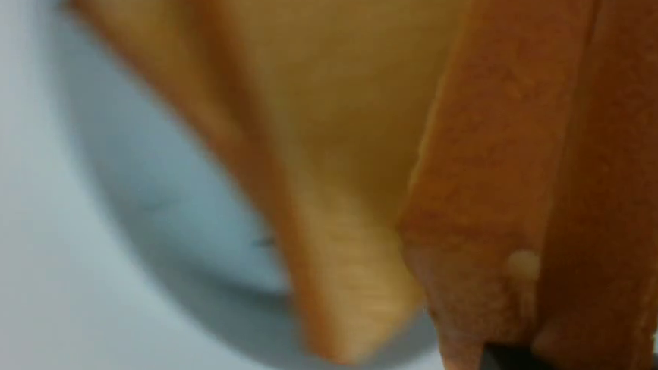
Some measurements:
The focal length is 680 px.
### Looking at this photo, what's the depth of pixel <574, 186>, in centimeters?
8.7

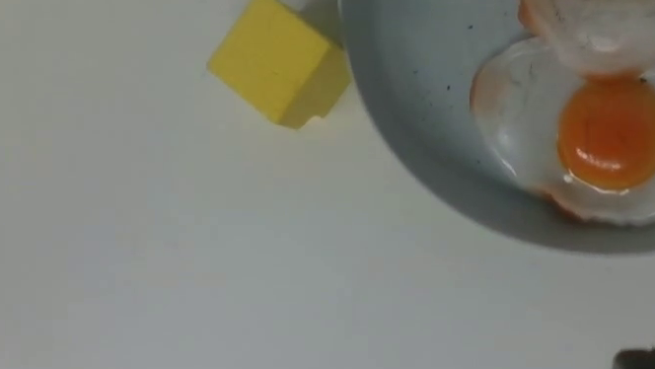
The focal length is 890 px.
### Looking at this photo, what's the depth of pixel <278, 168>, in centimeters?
35.2

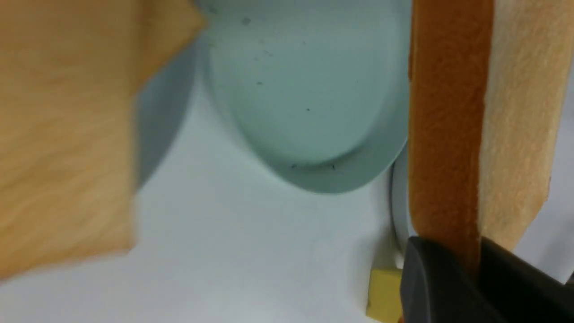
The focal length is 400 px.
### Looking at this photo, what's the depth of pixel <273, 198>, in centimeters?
24.4

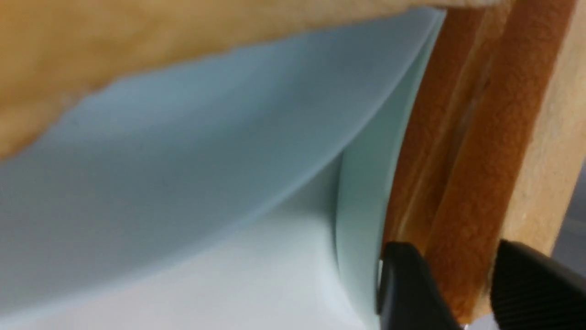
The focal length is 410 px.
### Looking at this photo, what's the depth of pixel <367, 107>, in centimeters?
8.8

